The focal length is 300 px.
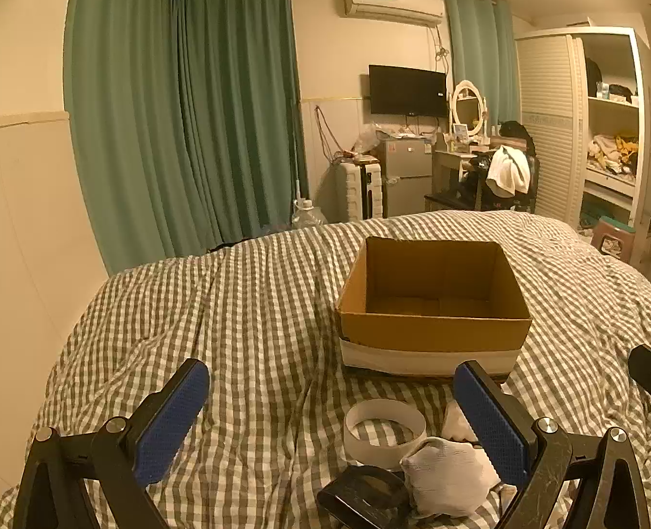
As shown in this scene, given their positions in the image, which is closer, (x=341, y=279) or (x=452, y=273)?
(x=452, y=273)

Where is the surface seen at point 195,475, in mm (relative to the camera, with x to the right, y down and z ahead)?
(-149, 234, 249)

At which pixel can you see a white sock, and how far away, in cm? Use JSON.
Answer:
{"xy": [444, 476], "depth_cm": 18.1}

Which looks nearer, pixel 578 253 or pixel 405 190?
pixel 578 253

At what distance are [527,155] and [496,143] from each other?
1.135 feet

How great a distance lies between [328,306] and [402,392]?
0.203 m

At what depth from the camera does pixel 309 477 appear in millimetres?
238

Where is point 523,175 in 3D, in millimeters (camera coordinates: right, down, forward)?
(1085, -506, 1327)

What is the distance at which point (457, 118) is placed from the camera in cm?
232.1

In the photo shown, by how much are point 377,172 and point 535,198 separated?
71.32 inches

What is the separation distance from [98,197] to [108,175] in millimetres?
135

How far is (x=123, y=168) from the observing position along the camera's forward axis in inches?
39.30

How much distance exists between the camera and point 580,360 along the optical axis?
0.314m

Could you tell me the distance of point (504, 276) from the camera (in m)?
0.360

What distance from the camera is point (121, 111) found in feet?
3.158

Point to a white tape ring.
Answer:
(384, 425)

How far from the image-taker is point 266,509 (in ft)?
0.724

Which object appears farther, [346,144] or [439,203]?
[346,144]

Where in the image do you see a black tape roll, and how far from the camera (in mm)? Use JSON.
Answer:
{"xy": [364, 503], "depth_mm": 180}

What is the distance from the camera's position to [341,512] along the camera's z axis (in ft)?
0.582
